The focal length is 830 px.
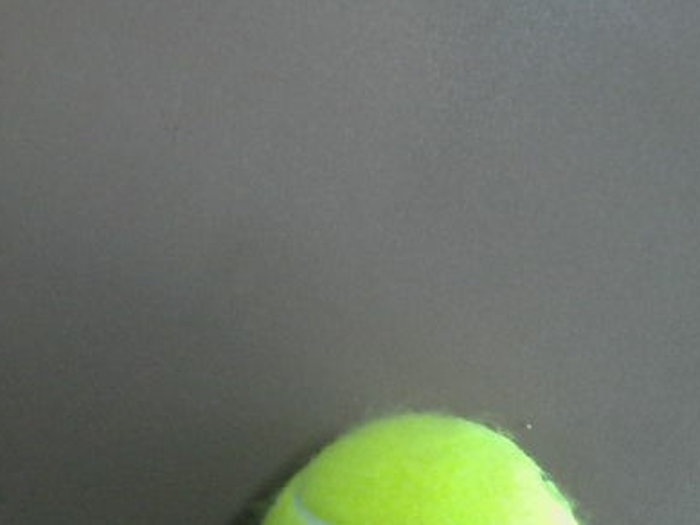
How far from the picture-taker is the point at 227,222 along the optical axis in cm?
19.9

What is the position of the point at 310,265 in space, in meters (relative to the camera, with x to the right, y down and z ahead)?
(-0.009, 0.001, 0.199)

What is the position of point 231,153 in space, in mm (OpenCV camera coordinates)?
(-28, -26, 198)

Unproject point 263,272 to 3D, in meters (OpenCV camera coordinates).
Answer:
(-0.020, 0.002, 0.199)

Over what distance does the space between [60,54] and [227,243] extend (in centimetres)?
5.8

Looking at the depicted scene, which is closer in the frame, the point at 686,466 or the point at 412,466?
the point at 412,466

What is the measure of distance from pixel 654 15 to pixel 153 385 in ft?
0.50

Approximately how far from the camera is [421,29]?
19.9 centimetres

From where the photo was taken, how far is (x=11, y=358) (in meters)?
0.20

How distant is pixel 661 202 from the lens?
7.97 inches

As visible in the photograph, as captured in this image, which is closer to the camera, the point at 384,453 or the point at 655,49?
the point at 384,453

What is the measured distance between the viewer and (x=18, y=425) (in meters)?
0.20

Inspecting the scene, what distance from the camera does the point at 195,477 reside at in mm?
200

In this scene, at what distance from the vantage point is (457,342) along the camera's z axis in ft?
0.66

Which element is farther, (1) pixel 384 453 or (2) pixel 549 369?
(2) pixel 549 369

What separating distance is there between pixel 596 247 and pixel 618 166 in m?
0.02

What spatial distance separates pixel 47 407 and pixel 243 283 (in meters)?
0.05

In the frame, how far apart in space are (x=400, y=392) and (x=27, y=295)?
3.48 inches

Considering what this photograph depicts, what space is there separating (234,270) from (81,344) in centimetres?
3.8

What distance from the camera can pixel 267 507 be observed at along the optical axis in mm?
200

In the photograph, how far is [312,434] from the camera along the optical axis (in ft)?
0.66
